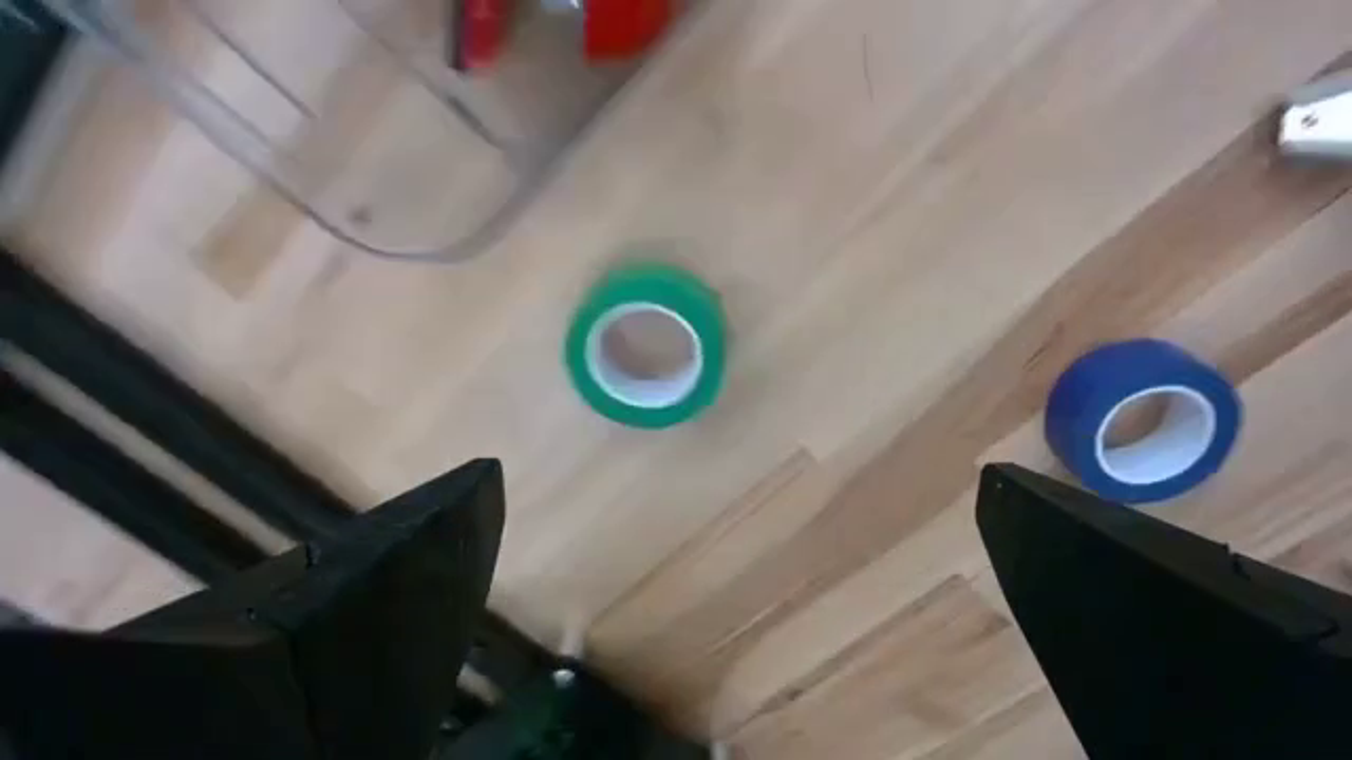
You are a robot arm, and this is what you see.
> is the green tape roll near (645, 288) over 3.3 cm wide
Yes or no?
Yes.
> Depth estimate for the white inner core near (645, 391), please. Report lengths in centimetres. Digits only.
26.1
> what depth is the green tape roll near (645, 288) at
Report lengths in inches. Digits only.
9.8
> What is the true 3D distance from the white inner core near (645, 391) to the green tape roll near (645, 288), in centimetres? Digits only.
4.0
